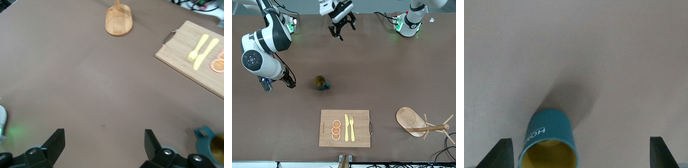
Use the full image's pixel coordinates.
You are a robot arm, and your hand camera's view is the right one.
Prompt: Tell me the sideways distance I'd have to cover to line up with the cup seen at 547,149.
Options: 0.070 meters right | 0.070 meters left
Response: 0.070 meters left

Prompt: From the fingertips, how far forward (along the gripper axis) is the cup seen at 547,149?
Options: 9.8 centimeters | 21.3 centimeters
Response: 21.3 centimeters

